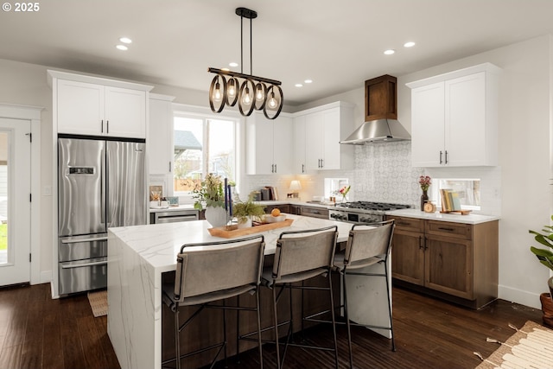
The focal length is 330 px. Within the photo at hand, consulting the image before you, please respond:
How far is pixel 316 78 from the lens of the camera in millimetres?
4848

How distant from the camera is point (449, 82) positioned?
3824 millimetres

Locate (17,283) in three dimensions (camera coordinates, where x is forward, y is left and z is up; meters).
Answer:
(4.18, 3.24, -1.23)

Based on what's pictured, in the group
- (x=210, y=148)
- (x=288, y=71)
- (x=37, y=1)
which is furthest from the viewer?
(x=210, y=148)

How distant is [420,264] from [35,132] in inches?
195

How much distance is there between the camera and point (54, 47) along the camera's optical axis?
144 inches

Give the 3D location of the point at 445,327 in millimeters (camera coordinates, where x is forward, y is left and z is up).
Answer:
(3000, -1518, -1289)

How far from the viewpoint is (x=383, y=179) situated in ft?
16.3

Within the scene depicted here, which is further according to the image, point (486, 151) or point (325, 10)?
point (486, 151)

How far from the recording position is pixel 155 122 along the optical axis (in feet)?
15.8

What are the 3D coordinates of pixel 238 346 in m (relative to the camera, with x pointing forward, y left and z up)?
(2.51, 0.28, -1.22)

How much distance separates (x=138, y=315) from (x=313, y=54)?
10.7 feet

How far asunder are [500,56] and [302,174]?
11.2ft

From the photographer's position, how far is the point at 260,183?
6.16 metres

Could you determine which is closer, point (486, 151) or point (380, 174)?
point (486, 151)

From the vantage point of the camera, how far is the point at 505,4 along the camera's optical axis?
2754mm

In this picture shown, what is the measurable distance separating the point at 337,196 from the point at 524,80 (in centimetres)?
304

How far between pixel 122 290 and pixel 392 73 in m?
4.16

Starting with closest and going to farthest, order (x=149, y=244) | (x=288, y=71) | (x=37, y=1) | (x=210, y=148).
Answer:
(x=149, y=244) < (x=37, y=1) < (x=288, y=71) < (x=210, y=148)

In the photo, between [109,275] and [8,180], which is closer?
[109,275]

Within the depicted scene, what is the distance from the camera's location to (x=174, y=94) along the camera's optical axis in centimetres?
524

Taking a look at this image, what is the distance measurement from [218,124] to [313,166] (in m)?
1.82

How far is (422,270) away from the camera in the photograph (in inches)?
150
